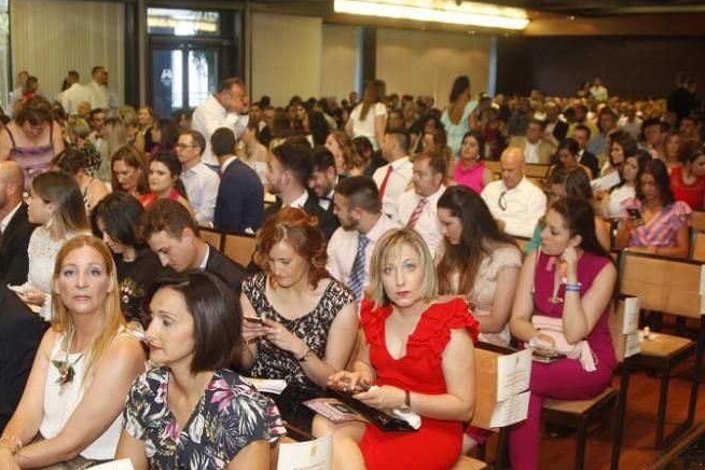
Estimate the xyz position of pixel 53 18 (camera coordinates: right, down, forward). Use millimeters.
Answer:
(-4365, -3157, 13334)

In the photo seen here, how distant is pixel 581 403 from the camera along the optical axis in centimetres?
384

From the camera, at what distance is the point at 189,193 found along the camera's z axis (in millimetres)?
6406

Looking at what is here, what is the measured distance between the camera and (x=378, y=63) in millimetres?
20873

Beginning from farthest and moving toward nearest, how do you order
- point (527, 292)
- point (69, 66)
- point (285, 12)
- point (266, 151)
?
point (285, 12) → point (69, 66) → point (266, 151) → point (527, 292)

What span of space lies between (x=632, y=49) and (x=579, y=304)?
21.0 meters

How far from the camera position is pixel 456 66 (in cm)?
2376

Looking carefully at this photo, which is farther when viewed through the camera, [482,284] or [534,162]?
[534,162]

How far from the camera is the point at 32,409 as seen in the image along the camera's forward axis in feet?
9.36

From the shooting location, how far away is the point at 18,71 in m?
13.0

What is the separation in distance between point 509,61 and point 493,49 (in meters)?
0.56

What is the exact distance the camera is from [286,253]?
336 centimetres

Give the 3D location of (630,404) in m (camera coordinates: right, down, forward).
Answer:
(1.58, 0.97, 5.39)

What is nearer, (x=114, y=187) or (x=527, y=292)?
(x=527, y=292)

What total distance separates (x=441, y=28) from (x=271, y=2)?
671 centimetres

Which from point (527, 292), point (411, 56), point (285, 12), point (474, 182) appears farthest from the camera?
point (411, 56)

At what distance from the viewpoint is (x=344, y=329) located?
11.1ft

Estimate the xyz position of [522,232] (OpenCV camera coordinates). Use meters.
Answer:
(1.18, -0.02, 6.54)

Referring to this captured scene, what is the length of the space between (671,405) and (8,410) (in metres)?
3.81

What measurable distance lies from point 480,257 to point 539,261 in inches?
10.7

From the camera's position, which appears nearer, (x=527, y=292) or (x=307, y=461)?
(x=307, y=461)

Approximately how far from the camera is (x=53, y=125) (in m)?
7.01

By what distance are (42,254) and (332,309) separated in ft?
6.47
